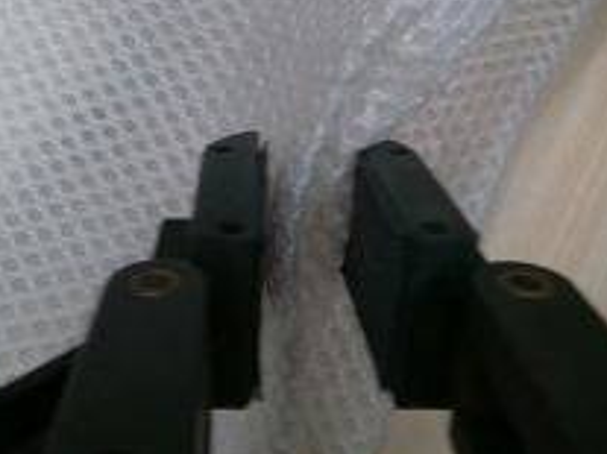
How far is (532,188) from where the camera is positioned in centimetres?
13.6

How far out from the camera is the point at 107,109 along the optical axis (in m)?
0.119

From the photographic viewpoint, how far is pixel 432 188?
8.4cm

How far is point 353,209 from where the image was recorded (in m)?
0.094

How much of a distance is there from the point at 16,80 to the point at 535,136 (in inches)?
4.23

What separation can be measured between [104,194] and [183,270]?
0.050 metres

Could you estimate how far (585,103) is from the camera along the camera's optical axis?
14.0cm

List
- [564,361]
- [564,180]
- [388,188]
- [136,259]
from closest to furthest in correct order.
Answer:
1. [564,361]
2. [388,188]
3. [136,259]
4. [564,180]

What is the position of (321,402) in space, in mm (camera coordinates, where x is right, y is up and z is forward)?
(2, -27, 100)

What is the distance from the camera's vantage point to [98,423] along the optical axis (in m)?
0.053

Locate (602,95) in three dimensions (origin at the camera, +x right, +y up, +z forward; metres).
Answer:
(0.065, 0.029, 0.141)

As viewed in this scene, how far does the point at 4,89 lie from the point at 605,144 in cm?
12.4

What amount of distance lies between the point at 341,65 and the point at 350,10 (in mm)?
11

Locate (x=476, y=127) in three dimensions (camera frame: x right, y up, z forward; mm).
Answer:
(31, 18, 118)

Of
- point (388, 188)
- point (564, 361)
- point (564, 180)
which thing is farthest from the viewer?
point (564, 180)

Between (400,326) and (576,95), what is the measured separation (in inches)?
3.50

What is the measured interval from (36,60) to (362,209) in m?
0.075

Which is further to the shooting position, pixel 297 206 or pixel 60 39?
pixel 60 39

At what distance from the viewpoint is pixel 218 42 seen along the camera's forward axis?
0.121 metres

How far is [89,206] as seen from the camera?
11.4 cm

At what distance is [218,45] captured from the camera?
4.77 inches

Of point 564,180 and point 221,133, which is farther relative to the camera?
point 564,180

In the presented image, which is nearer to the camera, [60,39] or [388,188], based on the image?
[388,188]
